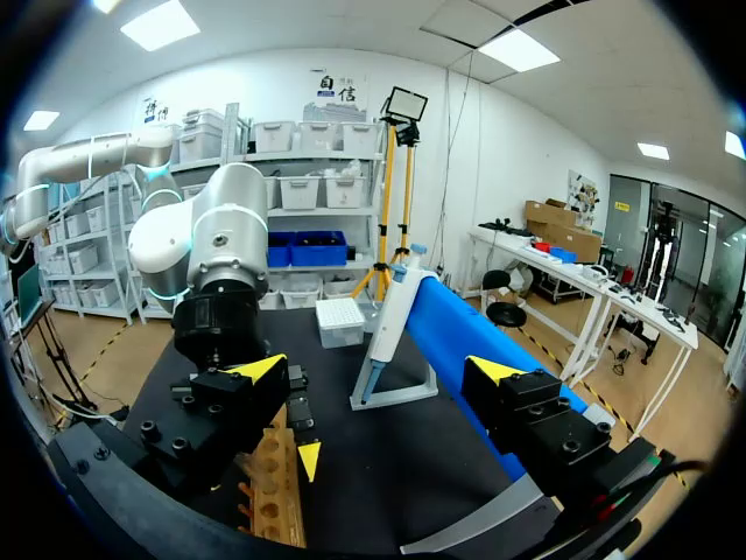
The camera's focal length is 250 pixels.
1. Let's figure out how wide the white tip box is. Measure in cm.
Approximately 10.8cm
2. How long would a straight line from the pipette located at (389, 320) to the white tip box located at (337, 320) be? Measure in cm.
Approximately 31.0cm
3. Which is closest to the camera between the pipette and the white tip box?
The pipette
